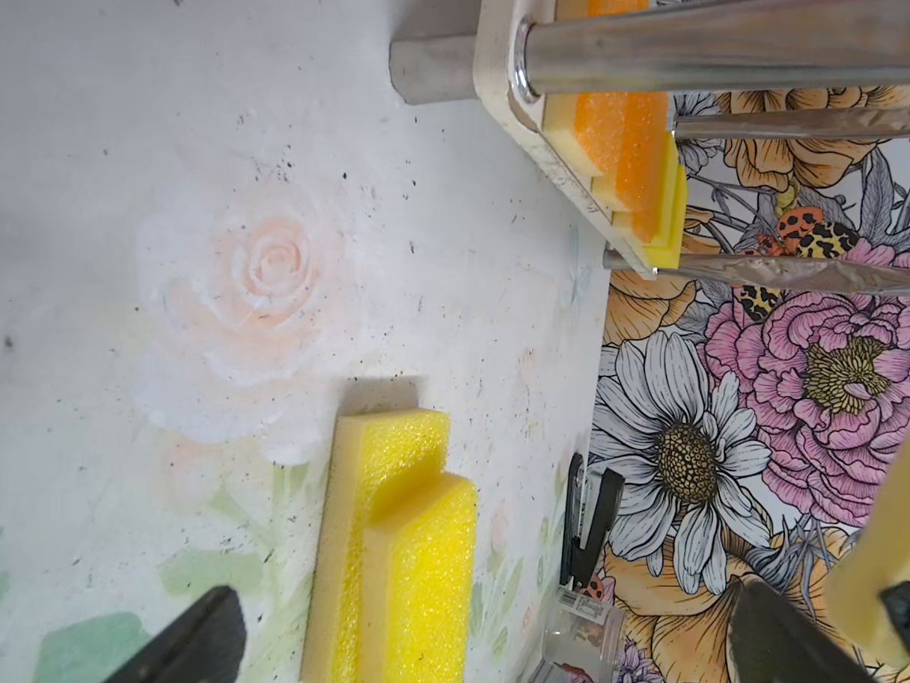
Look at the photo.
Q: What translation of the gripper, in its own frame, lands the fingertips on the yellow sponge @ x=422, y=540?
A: 3.2cm left, 8.9cm down, 9.7cm forward
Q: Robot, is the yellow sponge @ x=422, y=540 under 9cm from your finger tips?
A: no
